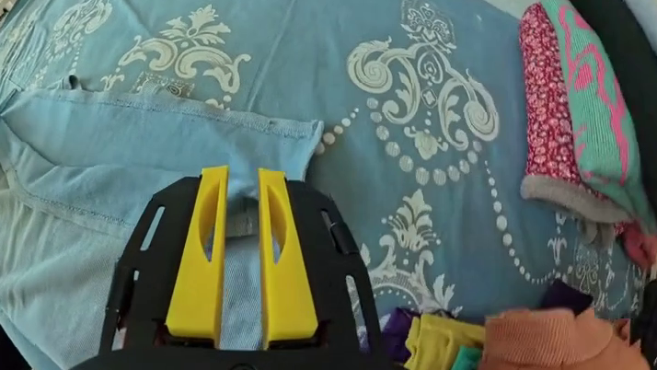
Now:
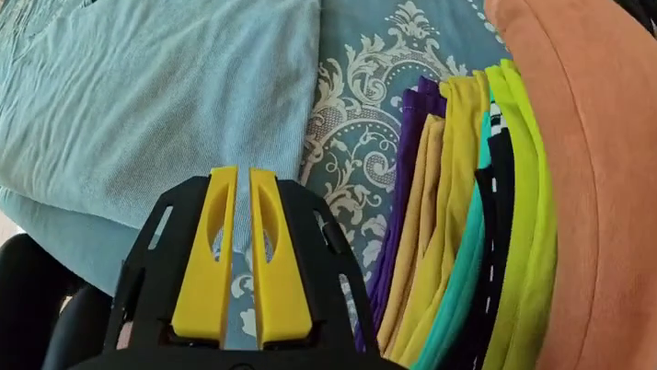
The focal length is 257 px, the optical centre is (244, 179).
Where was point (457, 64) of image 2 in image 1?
[445, 286]
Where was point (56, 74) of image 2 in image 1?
[25, 168]
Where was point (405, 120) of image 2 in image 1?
hidden
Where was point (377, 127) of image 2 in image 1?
hidden
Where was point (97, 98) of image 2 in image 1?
[59, 227]
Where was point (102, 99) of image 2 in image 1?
[64, 232]
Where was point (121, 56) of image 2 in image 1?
[85, 185]
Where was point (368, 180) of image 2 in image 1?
out of view
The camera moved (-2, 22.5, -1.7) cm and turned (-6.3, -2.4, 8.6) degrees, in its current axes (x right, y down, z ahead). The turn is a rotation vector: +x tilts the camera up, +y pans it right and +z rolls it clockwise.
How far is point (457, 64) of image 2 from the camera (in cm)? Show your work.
In image 1: (445, 286)
Lens distortion: too large to triangulate
Depth by eye ≈ 26.3 cm
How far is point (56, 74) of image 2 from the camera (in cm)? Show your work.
In image 1: (25, 168)
Lens distortion: too large to triangulate
Depth by eye ≈ 44.2 cm
